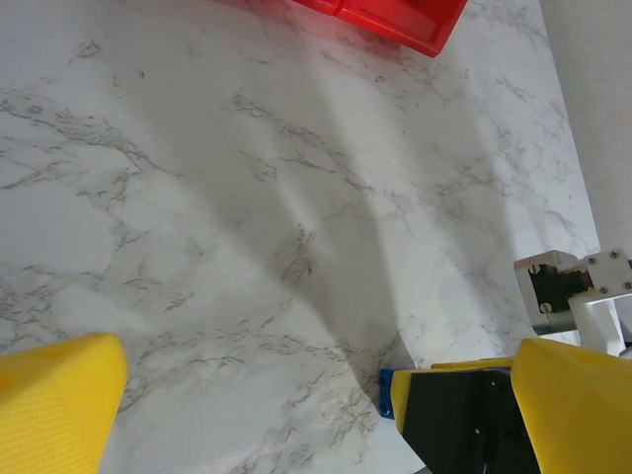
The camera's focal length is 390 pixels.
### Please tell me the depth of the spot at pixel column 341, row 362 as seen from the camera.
0.253 m.

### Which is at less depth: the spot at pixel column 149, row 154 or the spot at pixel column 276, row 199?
The spot at pixel column 149, row 154.

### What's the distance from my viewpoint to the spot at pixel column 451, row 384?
0.192 m.

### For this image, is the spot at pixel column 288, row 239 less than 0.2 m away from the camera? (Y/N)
N.

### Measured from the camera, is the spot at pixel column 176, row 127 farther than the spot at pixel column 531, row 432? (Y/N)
Y.

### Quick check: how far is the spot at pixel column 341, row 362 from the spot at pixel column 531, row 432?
0.172 m.

